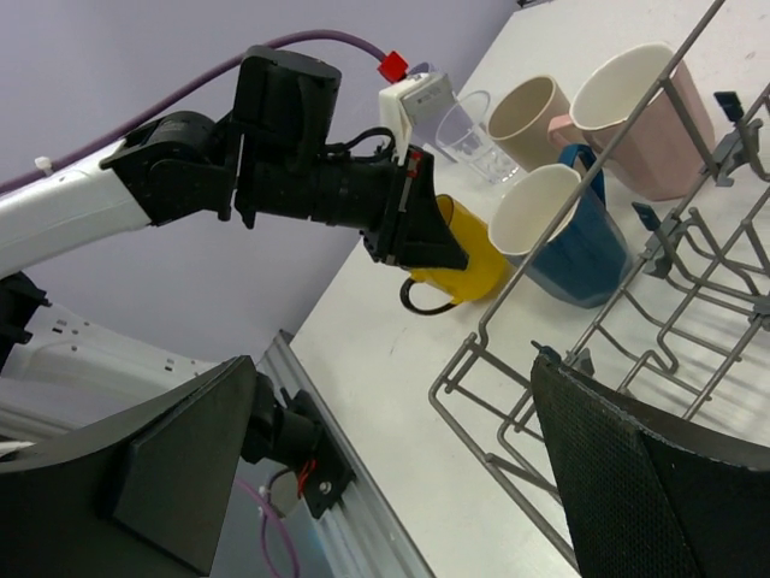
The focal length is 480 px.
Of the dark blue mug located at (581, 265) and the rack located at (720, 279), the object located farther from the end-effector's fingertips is the rack.
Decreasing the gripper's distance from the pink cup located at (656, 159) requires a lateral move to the right.
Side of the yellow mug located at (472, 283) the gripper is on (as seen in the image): left
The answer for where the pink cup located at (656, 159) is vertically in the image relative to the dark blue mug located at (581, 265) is up.
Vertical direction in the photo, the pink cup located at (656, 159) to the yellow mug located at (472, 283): down.
